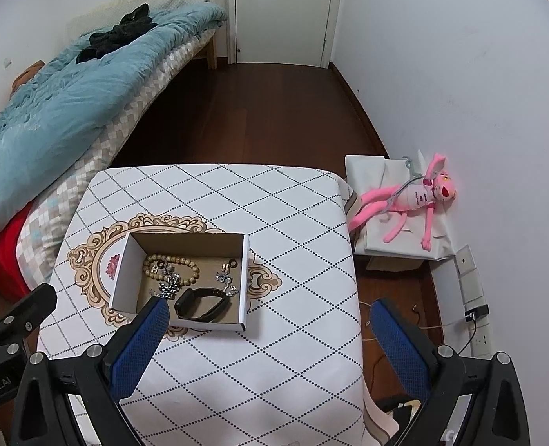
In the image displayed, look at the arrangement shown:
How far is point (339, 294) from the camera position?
1.132 ft

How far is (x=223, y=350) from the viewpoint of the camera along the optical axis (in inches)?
11.46

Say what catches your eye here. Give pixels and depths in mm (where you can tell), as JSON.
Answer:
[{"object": "blue quilt", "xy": [36, 112]}, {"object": "black band", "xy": [202, 303]}, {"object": "pink plush toy", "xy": [412, 198], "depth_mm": 705}, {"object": "open cardboard box", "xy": [124, 273], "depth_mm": 282}, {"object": "diamond-pattern cloth", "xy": [270, 354], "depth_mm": 292}, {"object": "silver chain", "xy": [169, 286]}]

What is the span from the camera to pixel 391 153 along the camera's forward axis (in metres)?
1.054

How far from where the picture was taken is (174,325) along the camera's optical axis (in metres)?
0.291

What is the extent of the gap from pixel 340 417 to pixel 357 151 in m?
1.235

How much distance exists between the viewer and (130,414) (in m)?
0.215

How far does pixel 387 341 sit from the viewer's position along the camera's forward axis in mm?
85

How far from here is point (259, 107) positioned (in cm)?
140.2

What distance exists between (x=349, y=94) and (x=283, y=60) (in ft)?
2.584

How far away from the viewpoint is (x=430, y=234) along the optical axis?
66.7cm

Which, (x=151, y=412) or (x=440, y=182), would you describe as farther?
(x=440, y=182)

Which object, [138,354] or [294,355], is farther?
[294,355]

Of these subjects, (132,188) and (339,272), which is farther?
(132,188)

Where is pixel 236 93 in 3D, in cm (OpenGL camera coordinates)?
(-26.1, 90.8, -150.5)

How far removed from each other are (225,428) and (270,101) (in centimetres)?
163.0

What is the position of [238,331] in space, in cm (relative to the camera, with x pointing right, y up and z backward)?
(-4.9, -14.9, -30.7)

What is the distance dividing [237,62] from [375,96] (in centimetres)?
138.8
